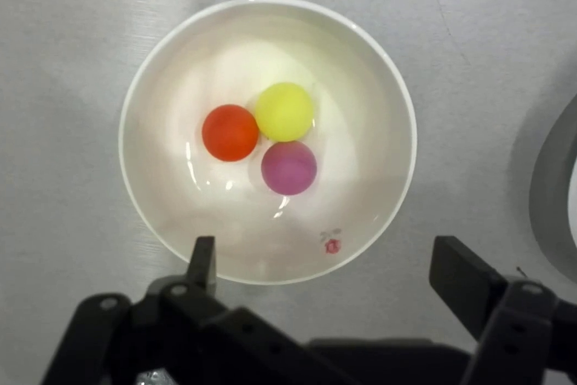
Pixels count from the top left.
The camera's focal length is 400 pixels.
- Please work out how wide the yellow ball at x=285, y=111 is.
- 39mm
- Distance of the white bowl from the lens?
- 276mm
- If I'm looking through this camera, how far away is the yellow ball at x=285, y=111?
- 255mm
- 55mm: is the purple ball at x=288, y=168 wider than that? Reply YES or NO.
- NO
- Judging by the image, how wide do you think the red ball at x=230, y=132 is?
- 39mm
